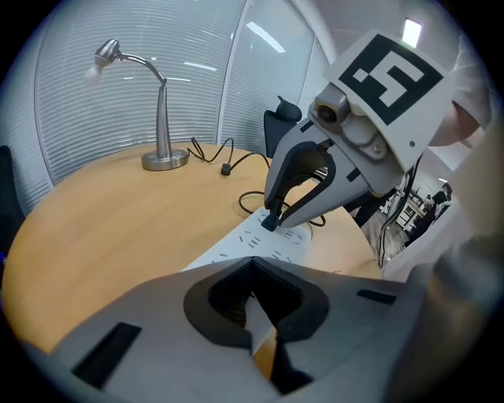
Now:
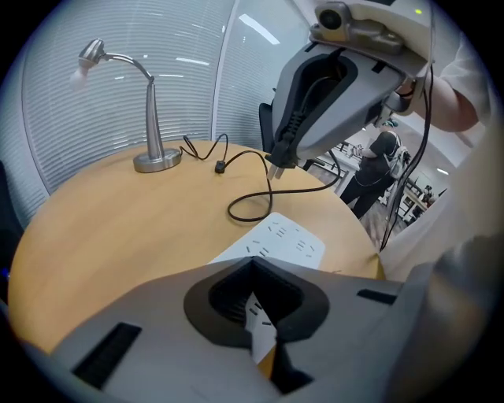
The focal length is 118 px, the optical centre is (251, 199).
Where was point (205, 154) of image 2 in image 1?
[212, 157]
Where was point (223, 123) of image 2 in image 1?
[228, 128]
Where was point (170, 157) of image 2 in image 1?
[178, 158]
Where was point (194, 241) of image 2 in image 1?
[199, 237]
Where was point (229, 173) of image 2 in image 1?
[234, 175]
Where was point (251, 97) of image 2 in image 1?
[256, 104]
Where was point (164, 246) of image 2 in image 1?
[169, 241]
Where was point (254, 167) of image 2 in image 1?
[259, 169]
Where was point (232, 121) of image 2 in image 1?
[238, 127]
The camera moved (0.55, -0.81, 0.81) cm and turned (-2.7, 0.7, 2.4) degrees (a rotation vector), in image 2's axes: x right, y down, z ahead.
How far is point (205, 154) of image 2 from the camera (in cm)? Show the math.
In image 1: (212, 157)
Lens distortion: small
With the camera's turn undone = (212, 157) rotated by (2.7, -0.7, -2.4) degrees = (208, 152)
Disparity in x = 208 - 205 = 3 px, too small to triangulate
Depth ≈ 43.4 cm
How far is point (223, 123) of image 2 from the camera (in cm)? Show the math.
In image 1: (228, 128)
Lens distortion: too large to triangulate
Depth ≈ 77.0 cm
